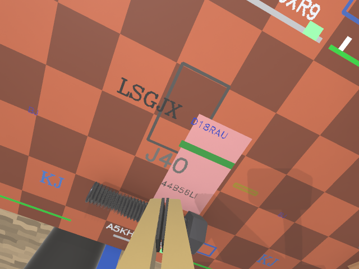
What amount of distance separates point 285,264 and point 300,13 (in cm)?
25.7

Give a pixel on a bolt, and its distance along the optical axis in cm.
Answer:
(138, 208), 18.0 cm

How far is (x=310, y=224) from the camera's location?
0.678 feet

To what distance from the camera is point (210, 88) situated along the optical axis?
154 millimetres

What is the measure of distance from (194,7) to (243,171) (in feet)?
0.45

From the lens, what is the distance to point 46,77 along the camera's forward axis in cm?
15.4

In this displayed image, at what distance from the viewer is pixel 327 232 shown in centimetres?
21.0

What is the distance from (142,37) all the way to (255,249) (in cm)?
24.2

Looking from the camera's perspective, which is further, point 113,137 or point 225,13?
point 113,137

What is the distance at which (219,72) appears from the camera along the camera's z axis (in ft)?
0.49

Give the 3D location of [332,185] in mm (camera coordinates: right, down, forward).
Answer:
(143, 48, 187)

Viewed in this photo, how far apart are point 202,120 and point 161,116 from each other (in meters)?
0.03

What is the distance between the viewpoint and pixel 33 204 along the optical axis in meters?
0.21

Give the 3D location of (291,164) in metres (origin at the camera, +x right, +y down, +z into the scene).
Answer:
(0.101, 0.027, 0.179)

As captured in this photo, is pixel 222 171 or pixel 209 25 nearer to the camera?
pixel 209 25

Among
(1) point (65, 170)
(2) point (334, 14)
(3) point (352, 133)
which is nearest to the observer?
(2) point (334, 14)

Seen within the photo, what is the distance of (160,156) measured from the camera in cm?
18.0

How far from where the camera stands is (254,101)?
0.515 ft
